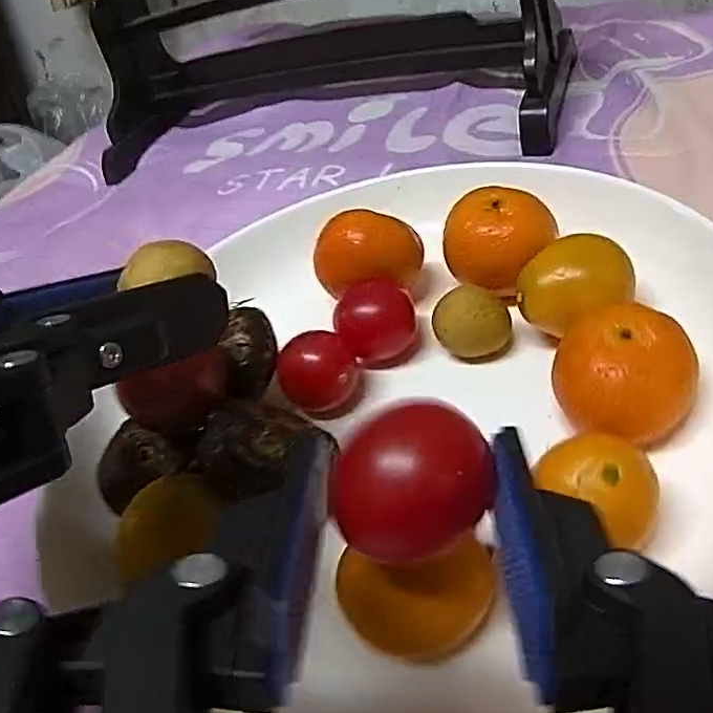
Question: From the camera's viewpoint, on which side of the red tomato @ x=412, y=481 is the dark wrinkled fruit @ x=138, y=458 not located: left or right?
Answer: Right

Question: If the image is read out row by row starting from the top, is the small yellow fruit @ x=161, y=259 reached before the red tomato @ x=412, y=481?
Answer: Yes

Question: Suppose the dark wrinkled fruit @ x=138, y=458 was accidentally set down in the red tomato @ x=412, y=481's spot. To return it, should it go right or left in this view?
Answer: Left

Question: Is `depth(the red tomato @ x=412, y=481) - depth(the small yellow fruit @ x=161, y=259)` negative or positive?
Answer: Negative

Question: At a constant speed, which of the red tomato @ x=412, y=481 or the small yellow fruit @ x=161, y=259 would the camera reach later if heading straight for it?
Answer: The small yellow fruit

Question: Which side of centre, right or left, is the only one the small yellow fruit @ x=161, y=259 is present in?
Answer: Left

